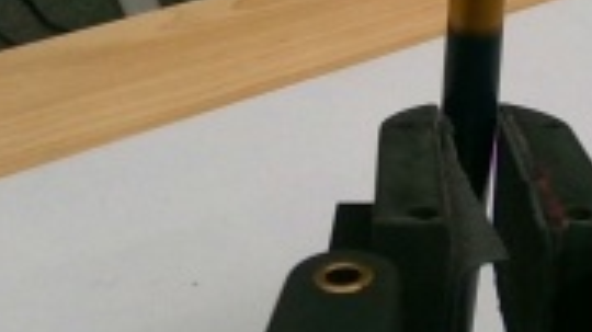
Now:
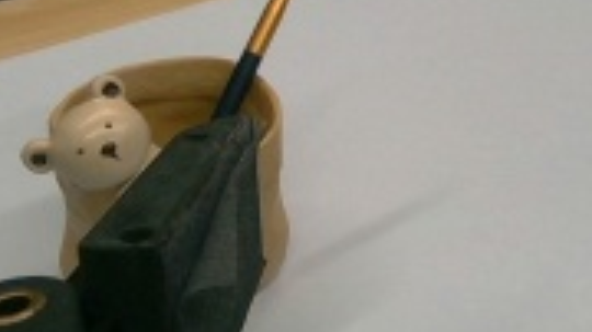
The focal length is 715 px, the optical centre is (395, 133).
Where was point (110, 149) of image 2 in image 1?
out of view
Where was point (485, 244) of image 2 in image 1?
out of view
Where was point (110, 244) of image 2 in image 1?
on the gripper
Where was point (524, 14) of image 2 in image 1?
out of view
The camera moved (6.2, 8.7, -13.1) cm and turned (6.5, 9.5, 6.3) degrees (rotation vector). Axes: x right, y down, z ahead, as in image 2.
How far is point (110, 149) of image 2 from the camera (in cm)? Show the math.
Match in image 1: out of view, so can't triangulate
Depth by eye: about 20.4 cm
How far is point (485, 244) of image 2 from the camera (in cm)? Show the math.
Match in image 1: out of view, so can't triangulate
Depth by eye: about 31.6 cm
